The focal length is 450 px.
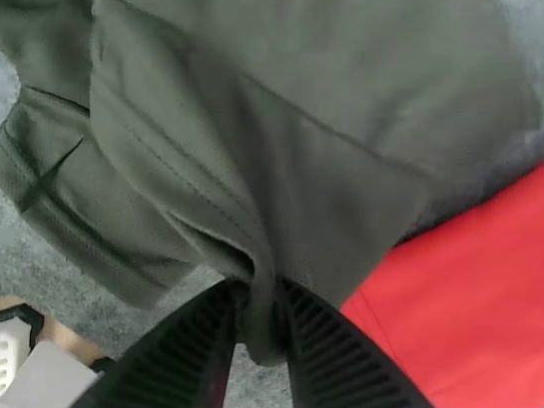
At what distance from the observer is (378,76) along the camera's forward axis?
0.672 ft

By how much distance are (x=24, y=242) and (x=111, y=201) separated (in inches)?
2.31

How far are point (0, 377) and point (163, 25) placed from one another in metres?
0.20

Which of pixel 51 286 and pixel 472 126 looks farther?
pixel 51 286

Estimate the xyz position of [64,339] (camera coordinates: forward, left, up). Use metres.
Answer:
(0.264, 0.119, -0.078)

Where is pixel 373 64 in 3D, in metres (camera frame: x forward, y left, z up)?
(0.203, -0.046, 0.063)

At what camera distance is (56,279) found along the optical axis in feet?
0.82

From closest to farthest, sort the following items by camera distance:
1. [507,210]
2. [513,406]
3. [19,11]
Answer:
[19,11] → [507,210] → [513,406]

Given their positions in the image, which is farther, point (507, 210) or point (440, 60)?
point (507, 210)

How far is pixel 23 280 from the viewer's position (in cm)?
24.9

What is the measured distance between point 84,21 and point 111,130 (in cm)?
5.2

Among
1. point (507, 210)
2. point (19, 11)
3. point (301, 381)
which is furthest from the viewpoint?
point (507, 210)

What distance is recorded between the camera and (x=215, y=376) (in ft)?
0.31

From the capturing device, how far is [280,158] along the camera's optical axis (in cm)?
21.0

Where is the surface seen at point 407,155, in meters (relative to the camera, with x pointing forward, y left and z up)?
(0.218, -0.066, 0.024)

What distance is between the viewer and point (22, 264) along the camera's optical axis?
24.6 cm

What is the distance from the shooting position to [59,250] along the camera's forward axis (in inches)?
9.33

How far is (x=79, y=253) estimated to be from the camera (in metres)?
0.24

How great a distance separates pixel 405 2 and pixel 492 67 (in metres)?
0.05

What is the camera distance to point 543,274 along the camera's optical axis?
0.781ft

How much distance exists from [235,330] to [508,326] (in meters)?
0.19

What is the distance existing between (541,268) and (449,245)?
55mm
